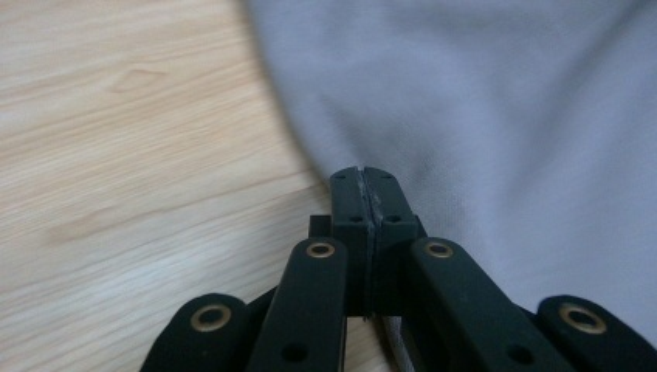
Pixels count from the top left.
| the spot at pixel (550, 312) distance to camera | 6 cm |
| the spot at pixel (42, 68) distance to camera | 14 cm |
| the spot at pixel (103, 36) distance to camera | 15 cm |
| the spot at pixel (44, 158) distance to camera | 12 cm |
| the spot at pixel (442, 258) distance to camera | 7 cm |
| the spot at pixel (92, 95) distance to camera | 13 cm |
